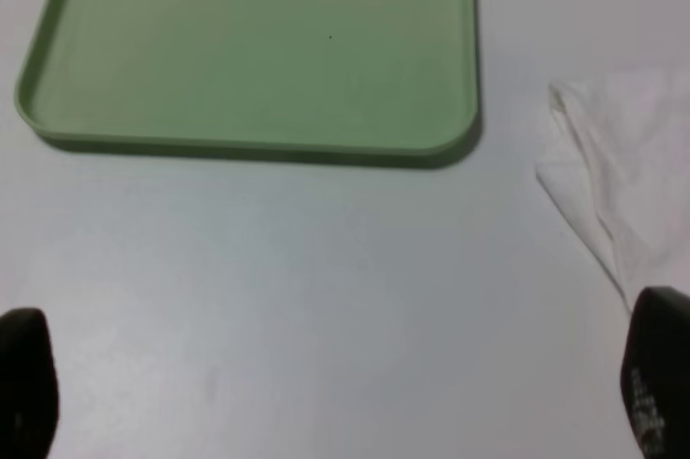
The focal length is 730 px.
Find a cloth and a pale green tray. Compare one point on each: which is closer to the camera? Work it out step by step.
Cloth: pixel (615, 169), depth: about 36.2 cm
Pale green tray: pixel (227, 18), depth: about 44.3 cm
Comparison: 36.2 < 44.3
Answer: cloth
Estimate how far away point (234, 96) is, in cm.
40.9
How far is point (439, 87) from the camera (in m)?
0.404
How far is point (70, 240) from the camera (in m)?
0.363
